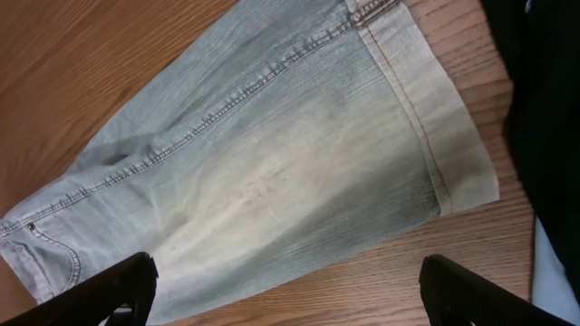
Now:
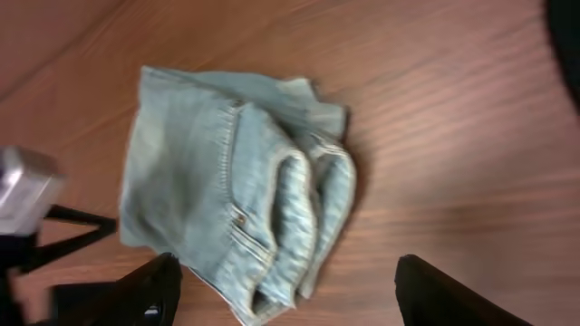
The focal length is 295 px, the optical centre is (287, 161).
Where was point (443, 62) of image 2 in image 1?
out of view
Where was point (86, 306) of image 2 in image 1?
on the gripper
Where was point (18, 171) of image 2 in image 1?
out of view
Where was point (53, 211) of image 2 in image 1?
out of view
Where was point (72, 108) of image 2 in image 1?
out of view
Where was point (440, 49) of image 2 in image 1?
out of view
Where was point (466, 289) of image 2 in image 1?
on the gripper
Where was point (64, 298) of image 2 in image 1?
moved
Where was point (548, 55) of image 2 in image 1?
out of view
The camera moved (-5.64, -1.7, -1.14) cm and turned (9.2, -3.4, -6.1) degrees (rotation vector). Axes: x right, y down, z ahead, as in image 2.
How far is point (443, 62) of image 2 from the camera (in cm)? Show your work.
Match in image 1: out of view, so can't triangulate
Estimated depth ≈ 24.4 cm
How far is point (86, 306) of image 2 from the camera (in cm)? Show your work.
Match in image 1: it moves with the camera, so can't triangulate
Estimated depth ≈ 5.9 cm
